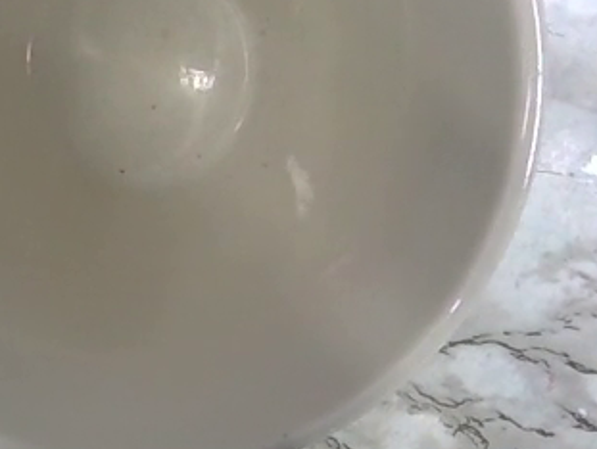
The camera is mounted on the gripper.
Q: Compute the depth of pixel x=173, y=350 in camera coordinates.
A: 9.7 cm
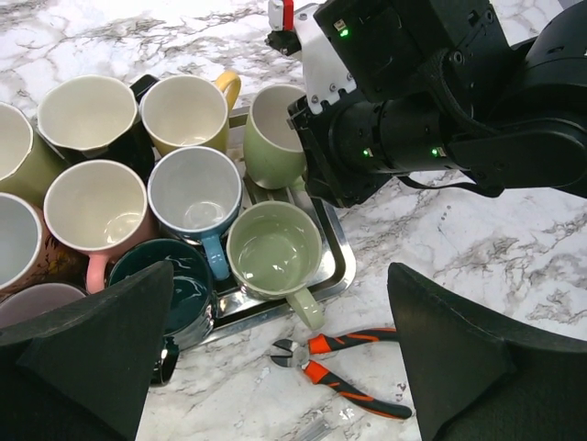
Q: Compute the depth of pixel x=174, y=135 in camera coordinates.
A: 35.4 cm
